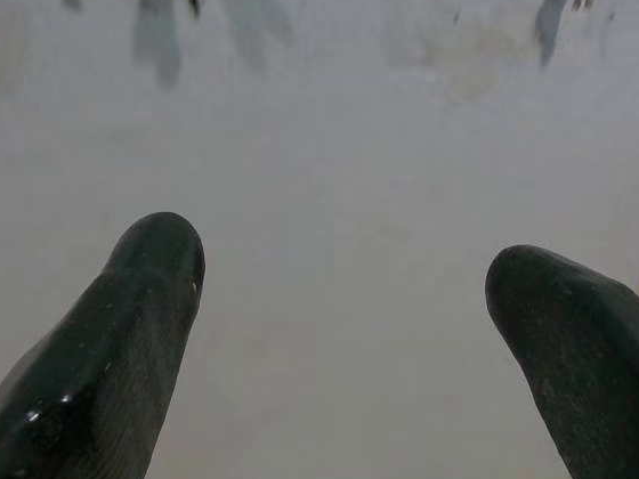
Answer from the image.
Based on this photo, what's the distance between pixel column 226, row 74 and pixel column 167, row 183, in inches? Number only. 3.1
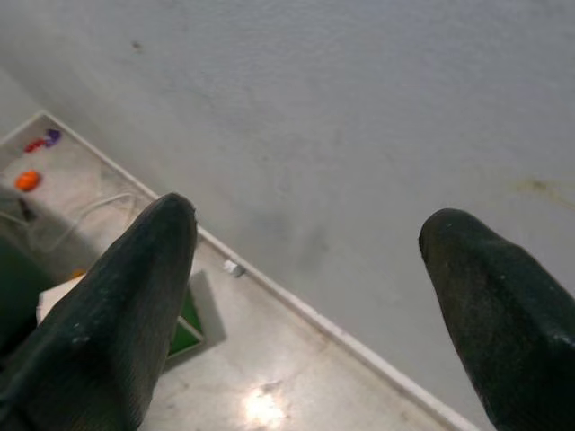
Based on this photo, what's the distance between pixel column 329, row 211 and pixel column 506, row 182, in inches? Number only. 6.6
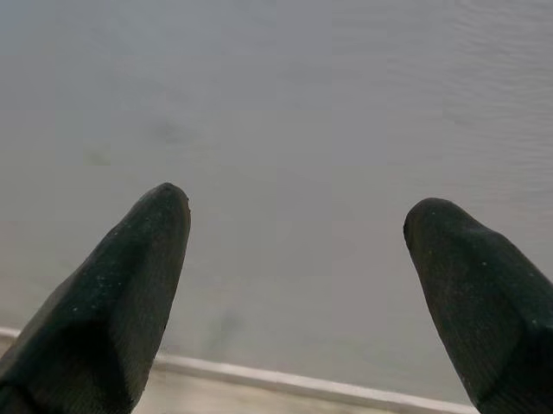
Based on this photo, what's the distance between pixel column 136, row 296 and pixel column 372, row 392, in inches? Number only. 25.6
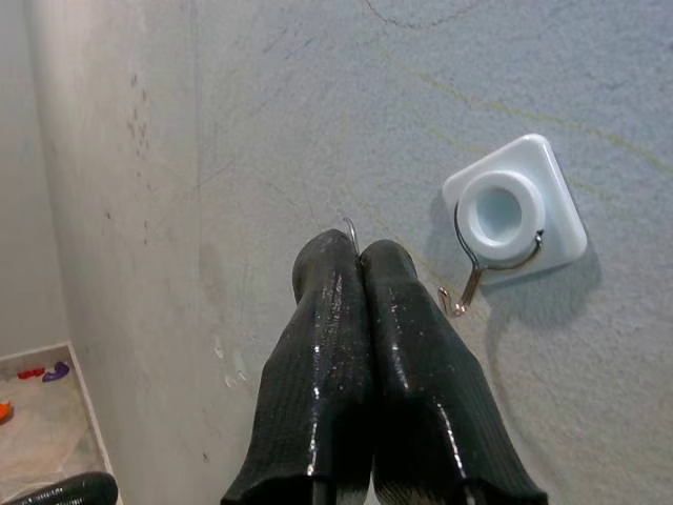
Based on this photo, what's the distance between pixel column 536, row 433 and pixel column 151, row 334, in inches? Number only. 20.6
